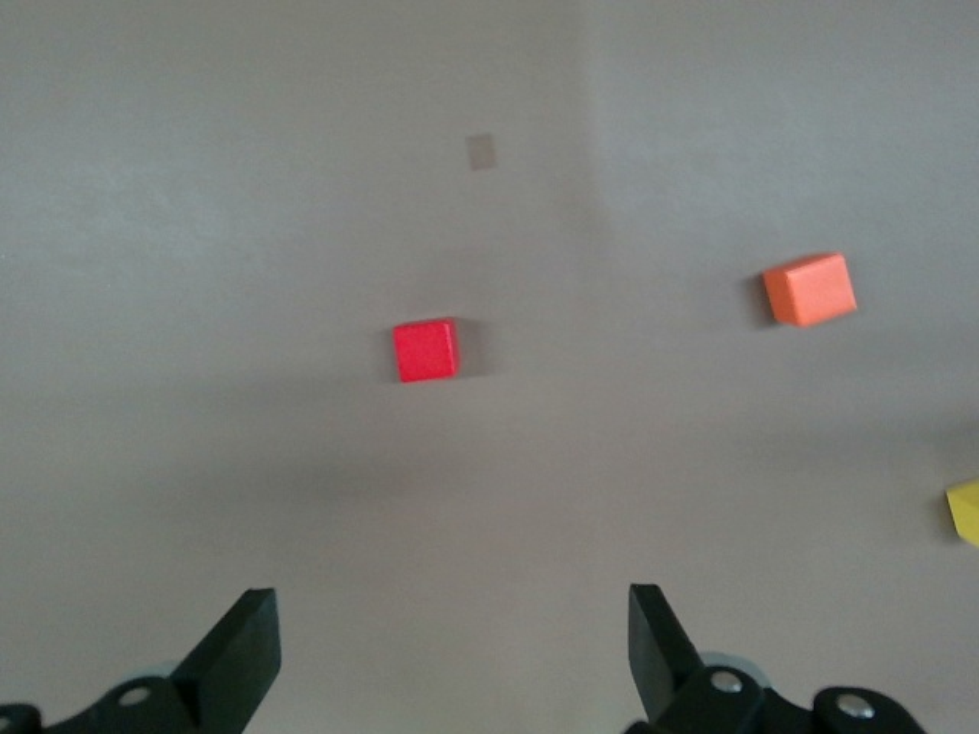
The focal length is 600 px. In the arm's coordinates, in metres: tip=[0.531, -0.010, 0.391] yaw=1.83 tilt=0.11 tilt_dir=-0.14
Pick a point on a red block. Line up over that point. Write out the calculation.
Red block: at (426, 344)
Where the gripper would land: (501, 359)
Offset right in the picture ≈ -0.063 m
Offset up in the picture ≈ 0.021 m
Picture right, in the arm's axes = (cos(yaw), sin(yaw)) = (cos(1.83), sin(1.83)) = (-0.256, 0.967)
Picture up, in the arm's axes = (-sin(yaw), cos(yaw)) = (-0.967, -0.256)
Move = offset right × picture right + offset up × picture up = -0.063 × (-0.256, 0.967) + 0.021 × (-0.967, -0.256) = (-0.004, -0.066) m
New position = tip + move = (0.531, -0.010) + (-0.004, -0.066) = (0.527, -0.076) m
Length of the move = √((-0.004)² + (-0.066)²) = 0.066 m
Already lined up (within 0.02 m)? 0.066 ≥ 0.02, so no
